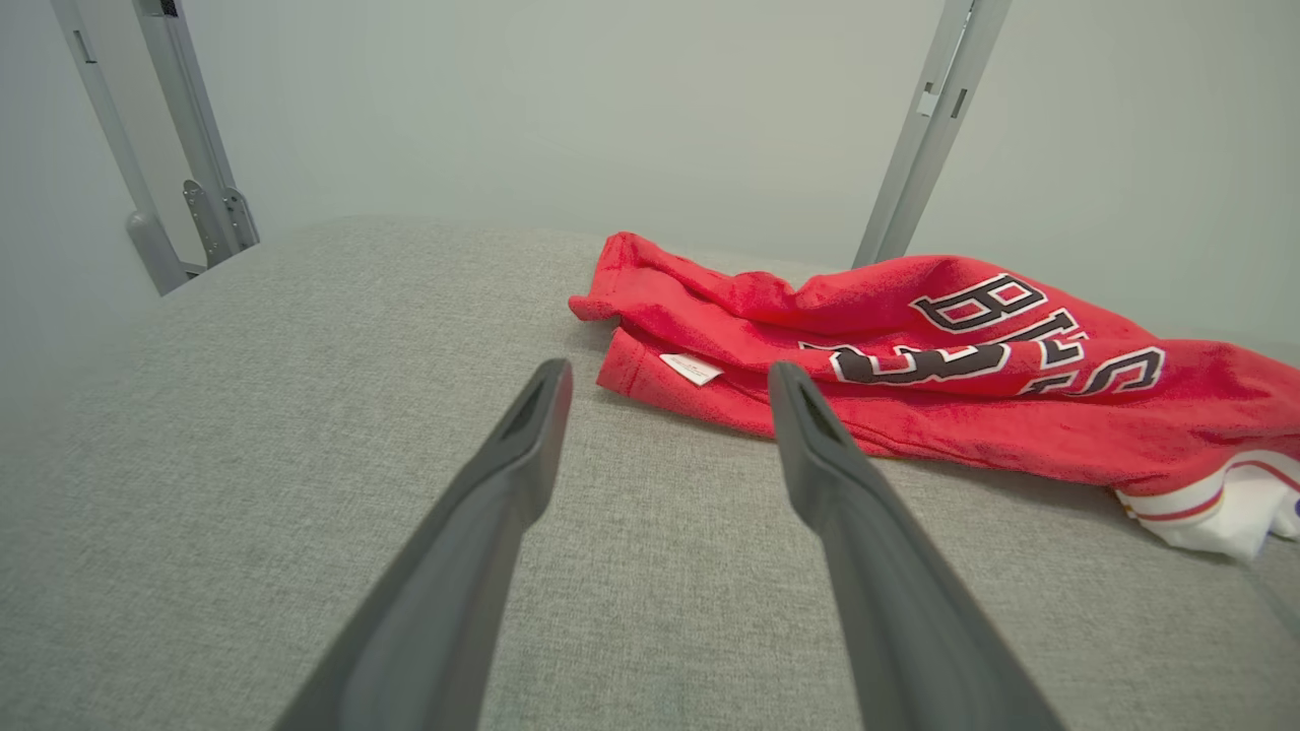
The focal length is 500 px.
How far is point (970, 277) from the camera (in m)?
0.267
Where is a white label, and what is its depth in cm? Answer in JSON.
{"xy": [691, 368], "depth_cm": 25.1}
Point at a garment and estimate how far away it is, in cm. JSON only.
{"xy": [915, 366], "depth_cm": 23.9}
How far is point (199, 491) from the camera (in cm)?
19.7
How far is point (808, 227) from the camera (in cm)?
72.2
